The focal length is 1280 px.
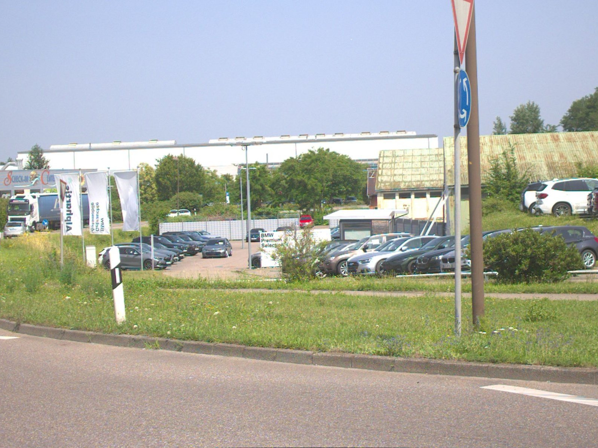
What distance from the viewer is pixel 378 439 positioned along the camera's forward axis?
27.5ft

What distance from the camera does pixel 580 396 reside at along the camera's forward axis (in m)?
10.1

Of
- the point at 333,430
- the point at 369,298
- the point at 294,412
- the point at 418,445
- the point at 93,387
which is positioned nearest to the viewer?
the point at 418,445

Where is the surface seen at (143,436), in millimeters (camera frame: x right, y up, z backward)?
(-1060, -1443, -8760)

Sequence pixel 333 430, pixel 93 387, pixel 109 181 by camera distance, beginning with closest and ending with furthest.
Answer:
pixel 333 430 → pixel 93 387 → pixel 109 181

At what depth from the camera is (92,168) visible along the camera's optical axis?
7349 centimetres

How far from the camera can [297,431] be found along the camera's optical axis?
8699 millimetres

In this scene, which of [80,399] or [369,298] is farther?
[369,298]

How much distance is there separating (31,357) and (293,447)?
6185 mm

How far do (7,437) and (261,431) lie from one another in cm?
178

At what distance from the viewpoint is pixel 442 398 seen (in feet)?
33.2

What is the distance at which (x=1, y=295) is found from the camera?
20.5 m

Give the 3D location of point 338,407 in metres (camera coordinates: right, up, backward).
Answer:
(0.30, -1.40, -9.80)

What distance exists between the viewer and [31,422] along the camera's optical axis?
9602mm

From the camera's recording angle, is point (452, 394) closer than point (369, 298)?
Yes

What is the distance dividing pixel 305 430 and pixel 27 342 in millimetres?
7522

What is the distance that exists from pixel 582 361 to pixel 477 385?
38.5 inches

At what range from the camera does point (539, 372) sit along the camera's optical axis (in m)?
10.9

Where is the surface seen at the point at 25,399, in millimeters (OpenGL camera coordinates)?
(-2270, -1450, -10652)

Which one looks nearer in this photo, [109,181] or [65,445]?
[65,445]

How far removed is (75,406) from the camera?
10.2 metres

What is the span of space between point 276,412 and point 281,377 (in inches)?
80.5

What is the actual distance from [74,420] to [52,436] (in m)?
0.76
